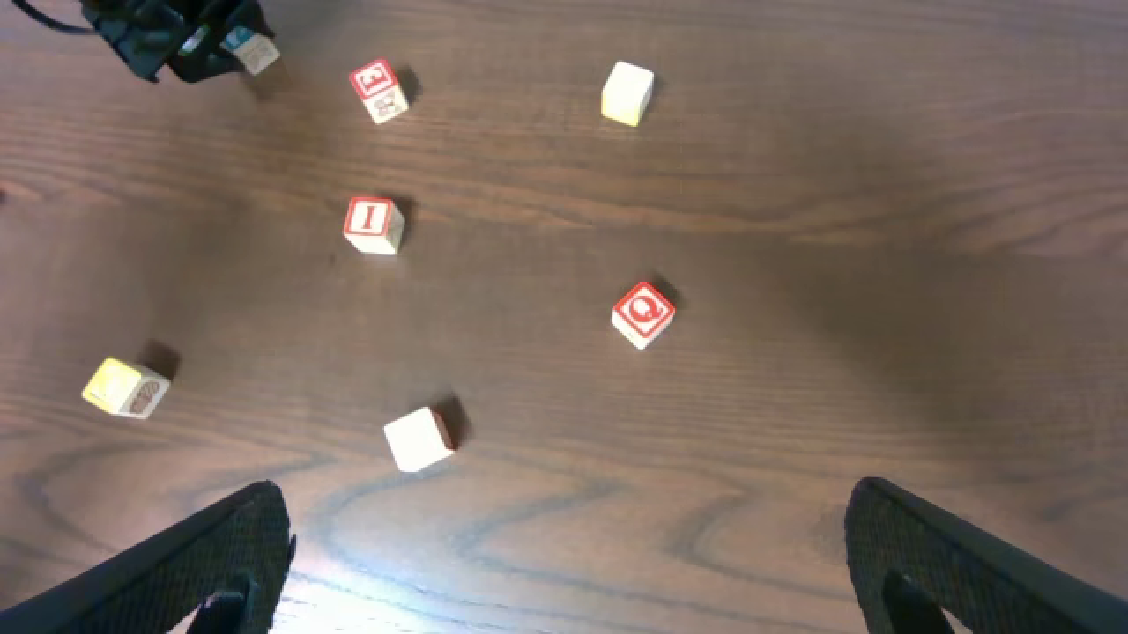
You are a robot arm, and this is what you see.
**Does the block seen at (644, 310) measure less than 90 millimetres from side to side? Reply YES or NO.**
YES

